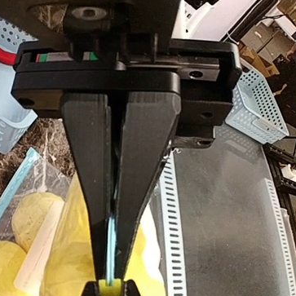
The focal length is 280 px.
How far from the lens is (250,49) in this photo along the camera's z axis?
11.405 feet

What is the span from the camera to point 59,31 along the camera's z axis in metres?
0.06

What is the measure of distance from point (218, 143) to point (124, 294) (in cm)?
61.3

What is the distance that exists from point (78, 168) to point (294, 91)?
11.588 ft

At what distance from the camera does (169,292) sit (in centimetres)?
38.4

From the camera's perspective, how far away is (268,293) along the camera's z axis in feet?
1.65

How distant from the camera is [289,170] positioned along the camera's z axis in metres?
0.81

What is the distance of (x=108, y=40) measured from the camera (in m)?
0.07

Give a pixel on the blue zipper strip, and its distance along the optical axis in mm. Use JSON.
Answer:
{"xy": [112, 249], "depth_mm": 102}

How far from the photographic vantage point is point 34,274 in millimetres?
236

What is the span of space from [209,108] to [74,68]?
0.07 meters

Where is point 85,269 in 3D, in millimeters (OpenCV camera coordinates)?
(-27, 56, 119)

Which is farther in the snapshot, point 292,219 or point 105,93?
point 292,219

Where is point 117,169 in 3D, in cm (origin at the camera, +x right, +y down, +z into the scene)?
(-1.2, 0.8, 11.1)

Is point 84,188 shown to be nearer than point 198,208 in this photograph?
Yes

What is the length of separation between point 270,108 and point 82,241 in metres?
0.85

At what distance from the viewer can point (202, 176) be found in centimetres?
56.8
